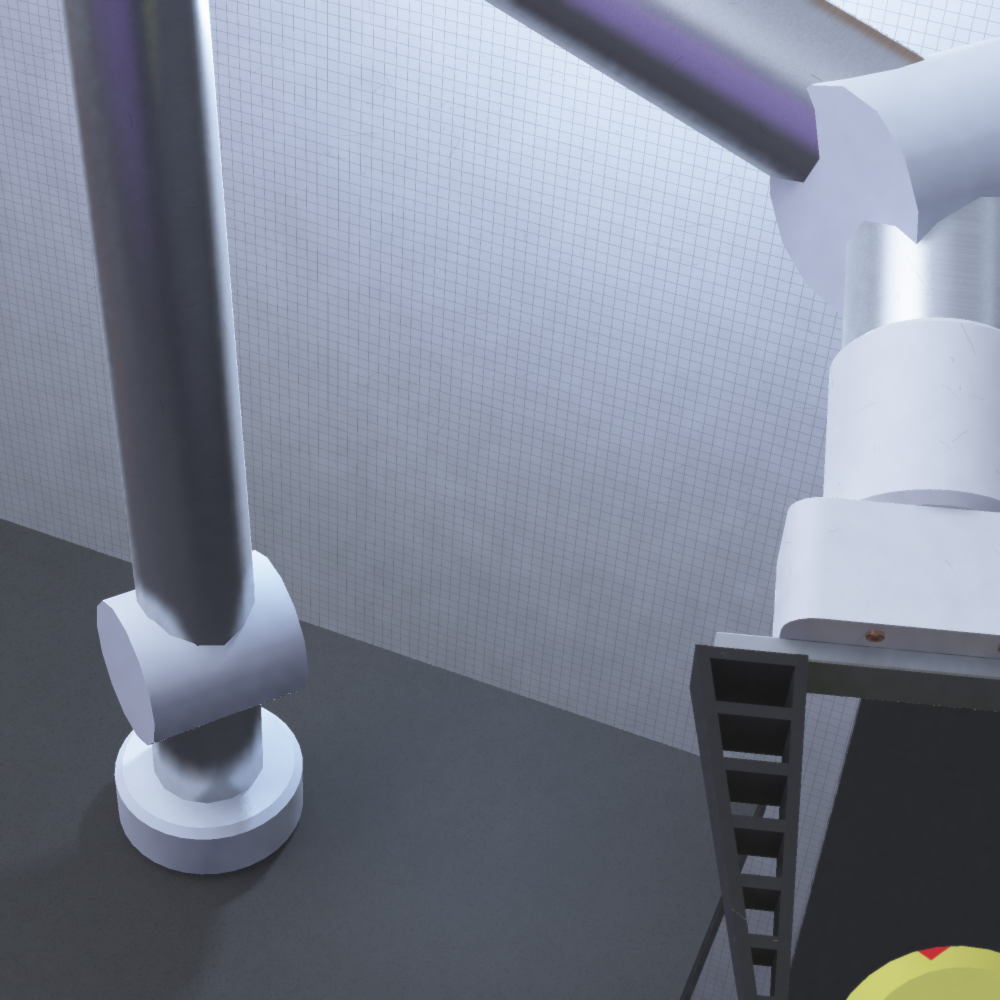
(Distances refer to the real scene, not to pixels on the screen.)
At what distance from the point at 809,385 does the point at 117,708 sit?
1.673 ft

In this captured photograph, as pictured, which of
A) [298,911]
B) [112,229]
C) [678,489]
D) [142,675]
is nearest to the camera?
[112,229]

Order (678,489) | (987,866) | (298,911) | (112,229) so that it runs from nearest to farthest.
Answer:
1. (112,229)
2. (298,911)
3. (678,489)
4. (987,866)

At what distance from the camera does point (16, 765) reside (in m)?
1.02

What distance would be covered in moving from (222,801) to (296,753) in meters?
0.05

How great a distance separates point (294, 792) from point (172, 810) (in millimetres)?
61

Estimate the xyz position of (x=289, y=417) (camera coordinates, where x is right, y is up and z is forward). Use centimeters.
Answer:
(-16.1, 6.3, 149.7)

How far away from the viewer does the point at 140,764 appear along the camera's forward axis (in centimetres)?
97.7

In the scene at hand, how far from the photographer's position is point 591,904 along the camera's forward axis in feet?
3.19

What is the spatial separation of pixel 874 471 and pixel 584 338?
819 mm

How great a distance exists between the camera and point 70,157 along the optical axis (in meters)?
1.42

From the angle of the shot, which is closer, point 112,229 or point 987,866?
point 112,229

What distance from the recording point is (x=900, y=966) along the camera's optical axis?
0.42 metres

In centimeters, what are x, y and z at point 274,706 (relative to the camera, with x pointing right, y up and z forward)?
(-12.2, -11.1, 105.8)

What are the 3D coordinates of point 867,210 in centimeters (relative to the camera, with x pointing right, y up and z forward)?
(10.8, 8.5, 57.5)

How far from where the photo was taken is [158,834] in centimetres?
95.4

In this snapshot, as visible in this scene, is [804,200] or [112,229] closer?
[804,200]

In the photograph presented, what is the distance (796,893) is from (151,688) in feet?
2.82

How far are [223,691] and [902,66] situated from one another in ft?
1.50

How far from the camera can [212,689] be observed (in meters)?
0.90

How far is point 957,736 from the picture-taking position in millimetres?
2091

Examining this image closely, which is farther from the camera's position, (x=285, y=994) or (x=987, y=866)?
(x=987, y=866)

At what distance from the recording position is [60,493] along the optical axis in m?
1.66
